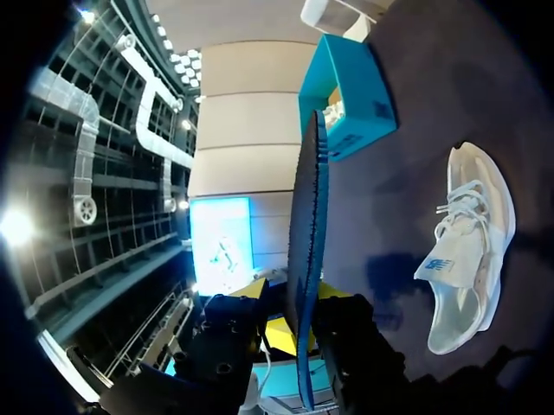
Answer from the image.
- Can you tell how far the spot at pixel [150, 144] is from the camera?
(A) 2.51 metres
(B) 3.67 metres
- (B)
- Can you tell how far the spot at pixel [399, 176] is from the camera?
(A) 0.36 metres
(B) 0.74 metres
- (A)
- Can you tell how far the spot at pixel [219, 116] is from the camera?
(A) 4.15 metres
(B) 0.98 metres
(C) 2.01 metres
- (C)
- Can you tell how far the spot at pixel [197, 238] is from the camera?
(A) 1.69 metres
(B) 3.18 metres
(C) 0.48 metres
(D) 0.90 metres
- (A)
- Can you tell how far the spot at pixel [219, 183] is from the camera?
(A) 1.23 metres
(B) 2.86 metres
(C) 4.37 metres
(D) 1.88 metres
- (D)
